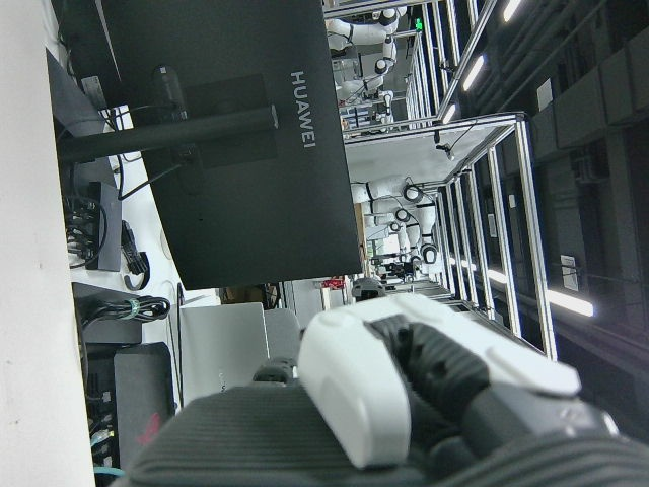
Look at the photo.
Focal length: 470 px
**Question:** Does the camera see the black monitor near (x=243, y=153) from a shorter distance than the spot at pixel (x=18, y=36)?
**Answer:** no

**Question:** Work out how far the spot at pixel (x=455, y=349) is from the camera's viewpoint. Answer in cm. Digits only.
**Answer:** 9.5

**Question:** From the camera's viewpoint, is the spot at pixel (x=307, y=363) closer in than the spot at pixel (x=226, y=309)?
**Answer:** yes

